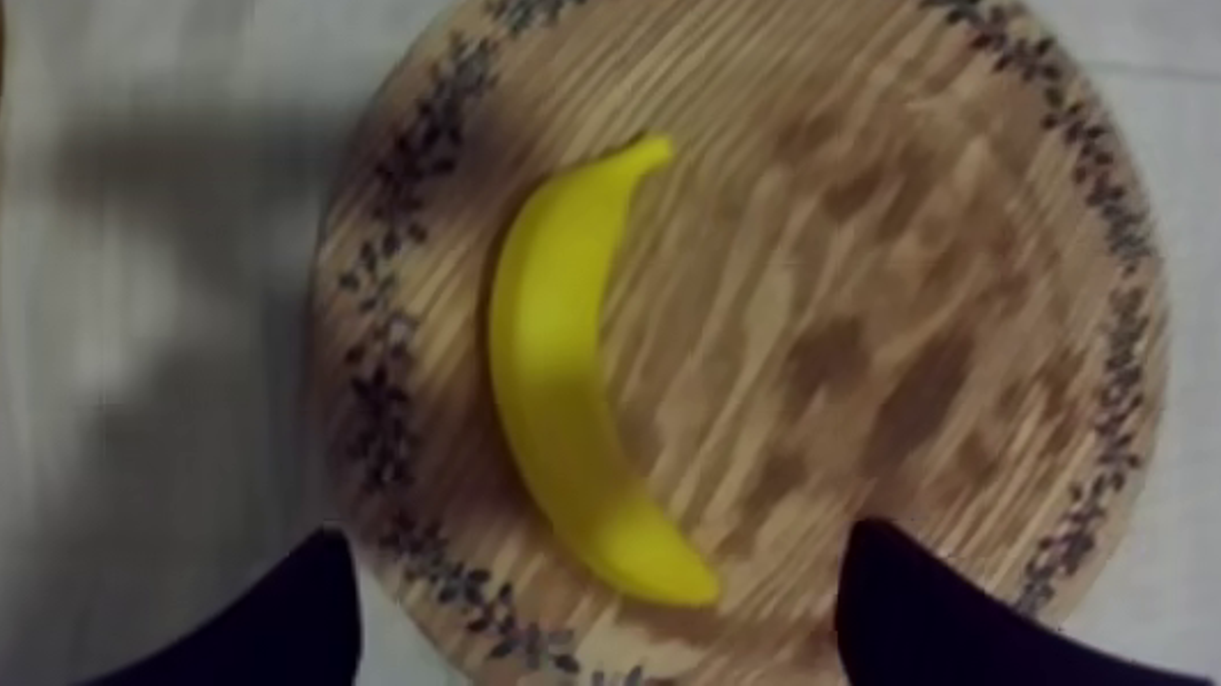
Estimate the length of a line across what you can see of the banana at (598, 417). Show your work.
Actual span ≈ 15.0 cm
Endpoints: (571, 170), (618, 590)
Apparent span = sqrt((618 - 571)^2 + (590 - 170)^2) = 423 px
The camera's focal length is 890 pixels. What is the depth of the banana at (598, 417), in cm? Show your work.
Distance = focal length * actual span / apparent span = 890 * 15.0 / 423 = 31.6 cm
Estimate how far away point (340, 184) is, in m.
0.315
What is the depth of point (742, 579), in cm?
31.3
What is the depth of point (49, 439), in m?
0.300
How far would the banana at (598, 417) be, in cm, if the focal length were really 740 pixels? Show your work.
Distance = focal length * actual span / apparent span = 740 * 15.0 / 423 = 26.2 cm
